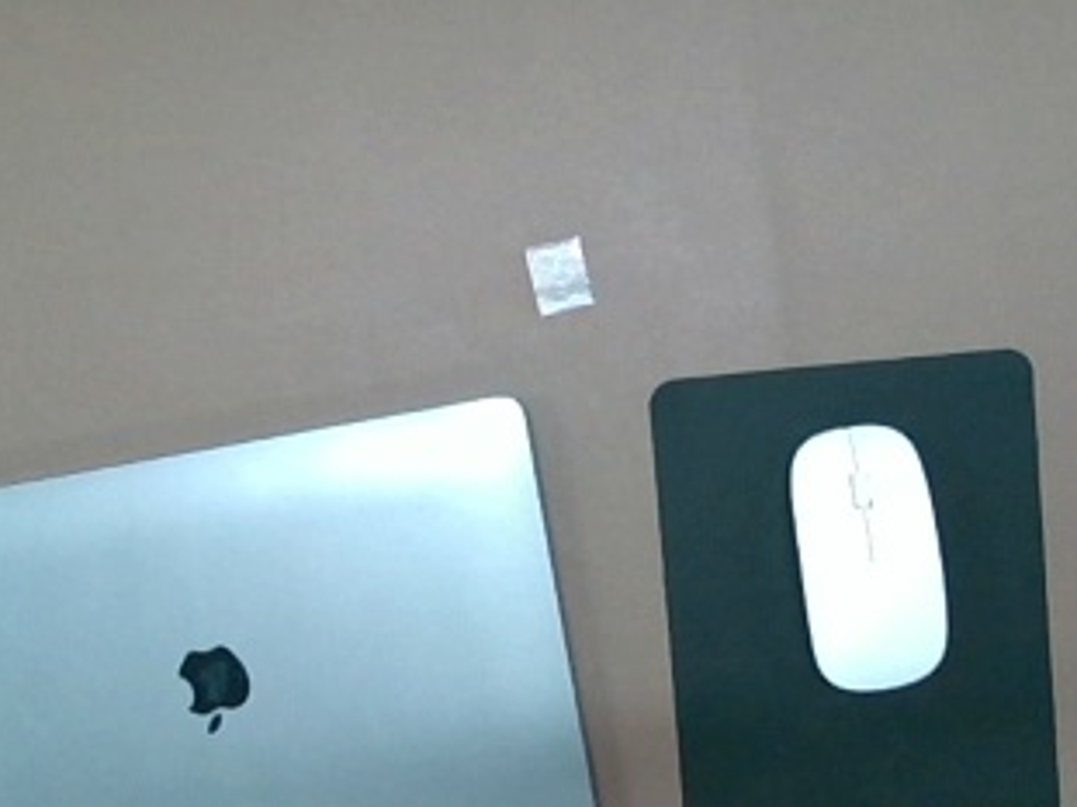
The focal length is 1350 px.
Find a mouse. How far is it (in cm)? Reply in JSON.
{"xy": [874, 555], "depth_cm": 57.7}
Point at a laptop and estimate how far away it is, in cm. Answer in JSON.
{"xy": [226, 680], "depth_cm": 58.5}
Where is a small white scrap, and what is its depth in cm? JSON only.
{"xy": [559, 278], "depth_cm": 57.6}
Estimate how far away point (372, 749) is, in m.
0.585
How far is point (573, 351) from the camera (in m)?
0.579
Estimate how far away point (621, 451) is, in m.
0.581
